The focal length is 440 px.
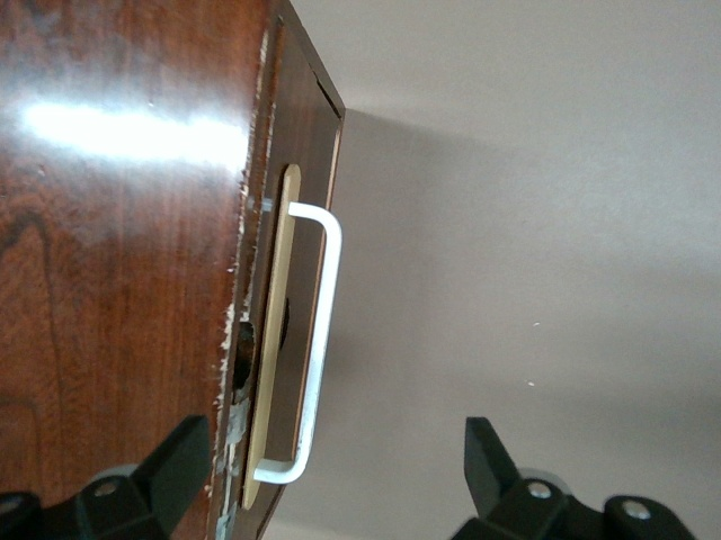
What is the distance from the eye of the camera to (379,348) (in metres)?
0.406

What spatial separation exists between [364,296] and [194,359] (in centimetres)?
21.9

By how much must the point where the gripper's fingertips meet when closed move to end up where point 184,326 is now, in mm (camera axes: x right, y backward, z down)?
(-71, -32, -39)

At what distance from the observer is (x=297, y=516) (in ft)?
1.418

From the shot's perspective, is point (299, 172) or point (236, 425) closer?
point (236, 425)

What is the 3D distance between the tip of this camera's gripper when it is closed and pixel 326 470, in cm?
29.1

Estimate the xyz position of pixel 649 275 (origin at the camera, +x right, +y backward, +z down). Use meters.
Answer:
(0.246, -0.373, 0.000)

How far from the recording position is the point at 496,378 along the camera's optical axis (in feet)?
1.301

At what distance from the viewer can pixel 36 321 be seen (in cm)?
20.3

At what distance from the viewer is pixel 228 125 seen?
0.607 ft

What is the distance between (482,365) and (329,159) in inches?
8.96

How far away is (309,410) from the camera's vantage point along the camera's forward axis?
25.0 centimetres

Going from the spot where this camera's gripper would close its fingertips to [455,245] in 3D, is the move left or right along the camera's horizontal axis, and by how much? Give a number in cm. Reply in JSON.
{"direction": "right", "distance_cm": 9.2}

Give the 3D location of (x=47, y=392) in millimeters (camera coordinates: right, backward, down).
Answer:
(-151, -207, 56)

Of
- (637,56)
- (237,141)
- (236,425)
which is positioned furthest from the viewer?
(637,56)

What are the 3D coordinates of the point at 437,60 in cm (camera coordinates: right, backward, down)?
(6.3, -37.3, -18.5)

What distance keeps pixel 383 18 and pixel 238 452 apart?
35.6 centimetres

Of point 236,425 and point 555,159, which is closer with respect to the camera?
point 236,425

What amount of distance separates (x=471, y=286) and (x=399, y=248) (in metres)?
0.073

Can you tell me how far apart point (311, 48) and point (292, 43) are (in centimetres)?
4.1

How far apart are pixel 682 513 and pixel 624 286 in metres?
0.214

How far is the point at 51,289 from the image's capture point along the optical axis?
201mm

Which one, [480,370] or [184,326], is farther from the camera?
[480,370]

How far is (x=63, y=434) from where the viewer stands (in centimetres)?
20.9

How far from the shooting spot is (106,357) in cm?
20.2

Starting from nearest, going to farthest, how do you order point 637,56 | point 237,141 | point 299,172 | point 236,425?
point 237,141, point 236,425, point 299,172, point 637,56

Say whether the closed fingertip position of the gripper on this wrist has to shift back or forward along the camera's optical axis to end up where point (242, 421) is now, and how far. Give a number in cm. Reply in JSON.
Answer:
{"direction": "forward", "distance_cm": 6.3}
